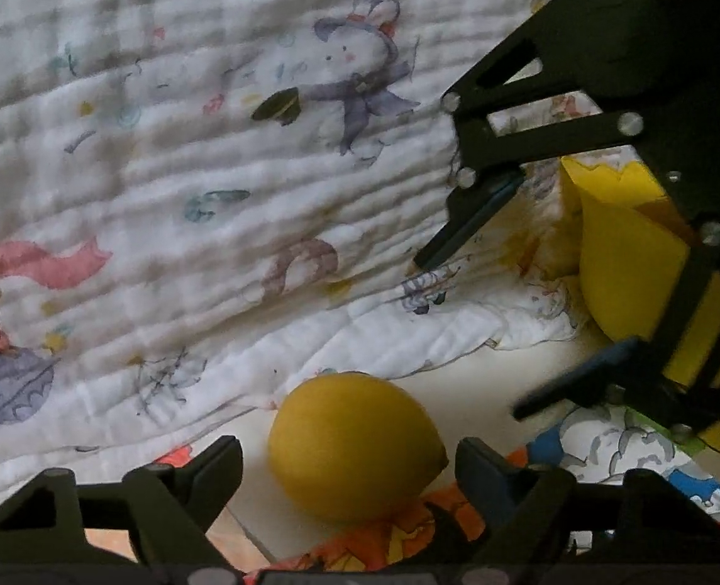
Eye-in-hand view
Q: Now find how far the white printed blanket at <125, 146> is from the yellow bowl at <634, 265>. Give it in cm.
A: 24.2 cm
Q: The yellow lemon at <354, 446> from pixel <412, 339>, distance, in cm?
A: 10.6 cm
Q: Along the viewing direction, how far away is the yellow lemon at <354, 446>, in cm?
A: 14.7 cm
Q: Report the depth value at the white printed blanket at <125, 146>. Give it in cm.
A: 13.0 cm
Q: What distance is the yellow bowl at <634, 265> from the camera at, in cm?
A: 22.0 cm
